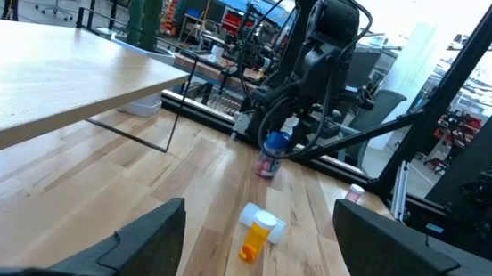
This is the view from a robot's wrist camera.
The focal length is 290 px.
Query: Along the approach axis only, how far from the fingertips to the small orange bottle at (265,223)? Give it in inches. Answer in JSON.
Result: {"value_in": 7.4}
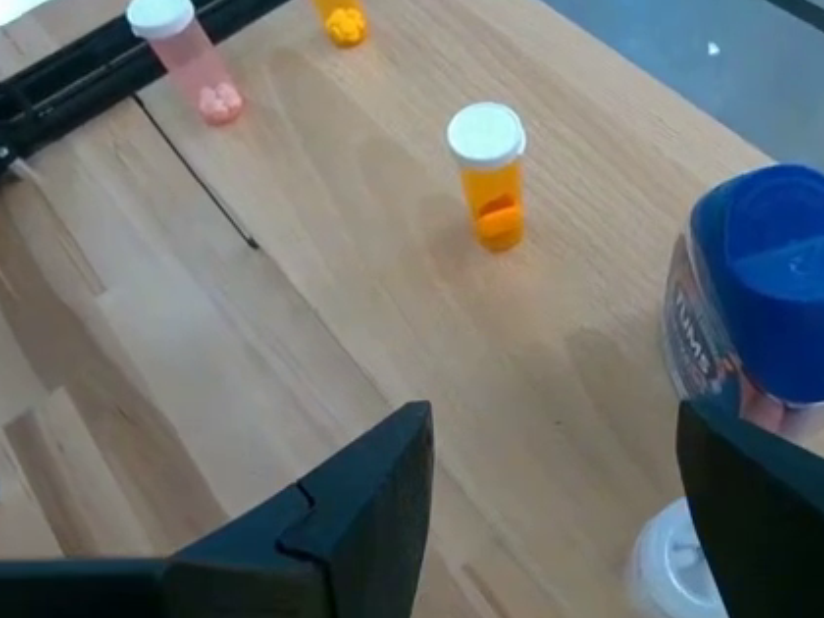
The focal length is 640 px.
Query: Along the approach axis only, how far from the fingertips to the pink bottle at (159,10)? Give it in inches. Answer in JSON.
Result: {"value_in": 7.9}
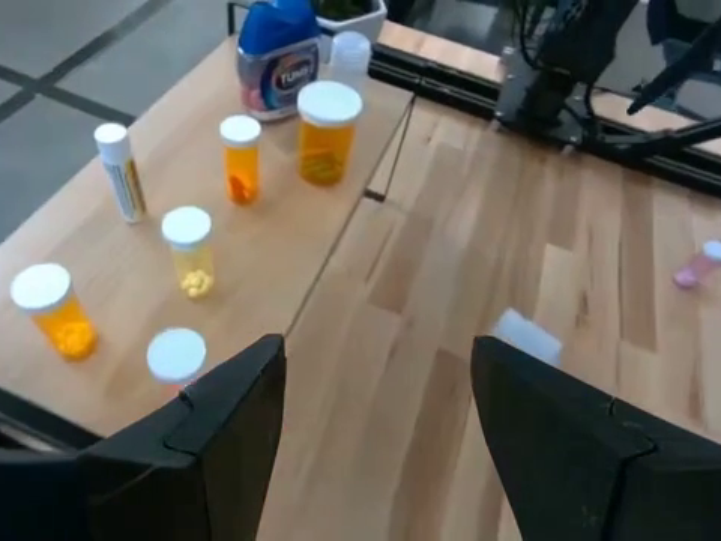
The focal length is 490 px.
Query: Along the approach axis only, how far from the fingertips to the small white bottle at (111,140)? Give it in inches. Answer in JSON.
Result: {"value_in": 7.8}
